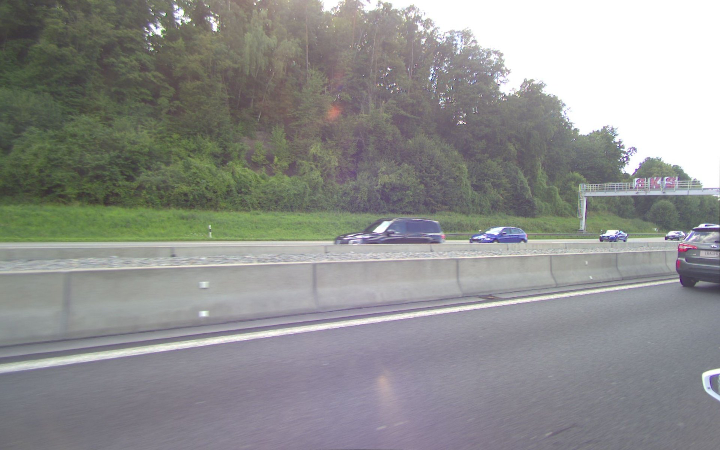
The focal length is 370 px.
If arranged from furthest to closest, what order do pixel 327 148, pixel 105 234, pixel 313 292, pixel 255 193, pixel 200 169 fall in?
1. pixel 327 148
2. pixel 255 193
3. pixel 200 169
4. pixel 105 234
5. pixel 313 292

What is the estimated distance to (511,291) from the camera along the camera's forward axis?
350 inches

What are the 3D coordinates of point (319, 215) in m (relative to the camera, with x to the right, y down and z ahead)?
(-4.77, -1.27, 40.99)

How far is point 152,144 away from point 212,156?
9245 mm

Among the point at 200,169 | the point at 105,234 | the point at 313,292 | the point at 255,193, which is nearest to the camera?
the point at 313,292

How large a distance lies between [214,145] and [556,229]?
52.4 meters

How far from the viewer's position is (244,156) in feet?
168

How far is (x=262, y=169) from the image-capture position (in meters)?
47.1

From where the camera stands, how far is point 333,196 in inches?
1939

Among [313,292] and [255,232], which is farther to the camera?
[255,232]

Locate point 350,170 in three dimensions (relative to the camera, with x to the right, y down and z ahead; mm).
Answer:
(-2014, -9032, 60278)

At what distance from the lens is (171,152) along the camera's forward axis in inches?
1606

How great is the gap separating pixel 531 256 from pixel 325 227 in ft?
92.7

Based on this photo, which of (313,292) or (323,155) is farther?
(323,155)

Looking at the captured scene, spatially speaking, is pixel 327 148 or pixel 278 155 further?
pixel 327 148

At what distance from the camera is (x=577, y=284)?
10.1 meters

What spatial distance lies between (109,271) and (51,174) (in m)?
36.9

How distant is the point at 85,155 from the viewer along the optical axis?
33.9m

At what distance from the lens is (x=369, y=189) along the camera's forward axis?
51.1m

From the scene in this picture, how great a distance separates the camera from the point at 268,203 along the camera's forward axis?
1730 inches

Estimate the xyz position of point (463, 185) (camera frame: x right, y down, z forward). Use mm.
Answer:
(17513, -6986, 64047)

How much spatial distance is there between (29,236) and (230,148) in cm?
2707

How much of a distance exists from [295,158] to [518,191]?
143ft
